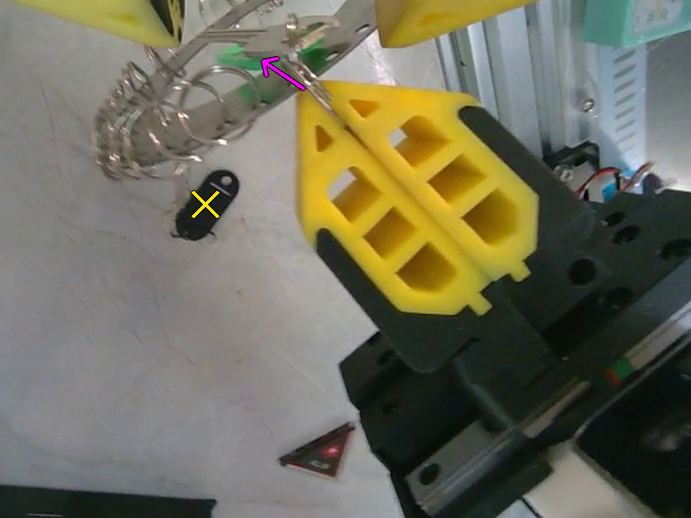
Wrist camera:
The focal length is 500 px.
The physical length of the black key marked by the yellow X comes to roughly 4.8 cm.
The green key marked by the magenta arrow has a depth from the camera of 13.5 cm.
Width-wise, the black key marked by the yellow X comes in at 2.2 cm.
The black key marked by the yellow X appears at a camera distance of 29.5 cm.
